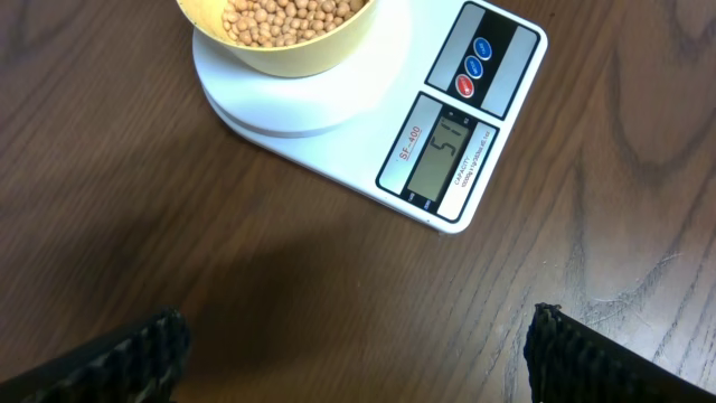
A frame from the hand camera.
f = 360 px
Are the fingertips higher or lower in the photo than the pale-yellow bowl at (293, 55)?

Lower.

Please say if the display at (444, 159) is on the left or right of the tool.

Right.

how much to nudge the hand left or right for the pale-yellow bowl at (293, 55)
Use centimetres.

3.3 cm left.

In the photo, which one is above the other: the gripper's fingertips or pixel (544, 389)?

The gripper's fingertips.

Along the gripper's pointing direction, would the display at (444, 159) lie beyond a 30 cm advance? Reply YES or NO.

NO.

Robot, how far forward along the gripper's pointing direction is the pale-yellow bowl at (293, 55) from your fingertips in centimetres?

~12.5 cm.

